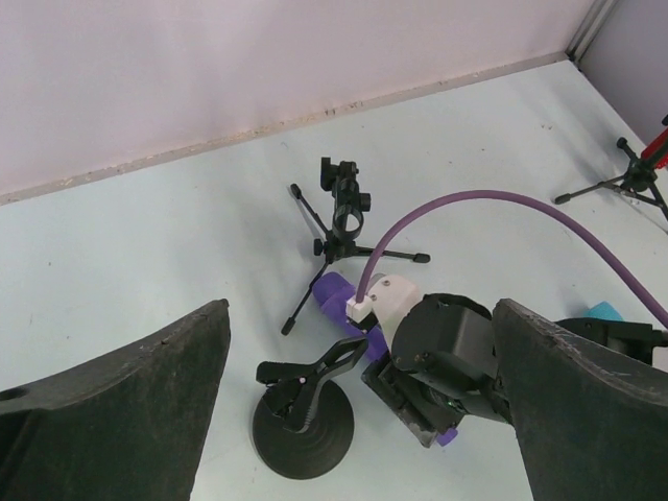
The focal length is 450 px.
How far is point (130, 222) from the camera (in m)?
0.585
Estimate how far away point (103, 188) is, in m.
0.604
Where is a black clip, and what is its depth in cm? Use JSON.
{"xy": [292, 380], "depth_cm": 29.9}
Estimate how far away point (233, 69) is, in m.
0.585
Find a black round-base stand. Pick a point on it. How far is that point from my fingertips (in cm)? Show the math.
Where the fingertips would meet: pixel (360, 308), depth ≈ 14.9 cm
Black round-base stand: pixel (302, 454), depth ≈ 46.7 cm
Ahead = object depth - fingertip depth = 46.7 - 14.9 = 31.8 cm
Right of the fingertips ≈ -6.5 cm
Down from the fingertips ≈ 19.3 cm
Total distance = √(ahead² + right² + down²) = √(31.8² + (-6.5)² + 19.3²) = 37.8 cm
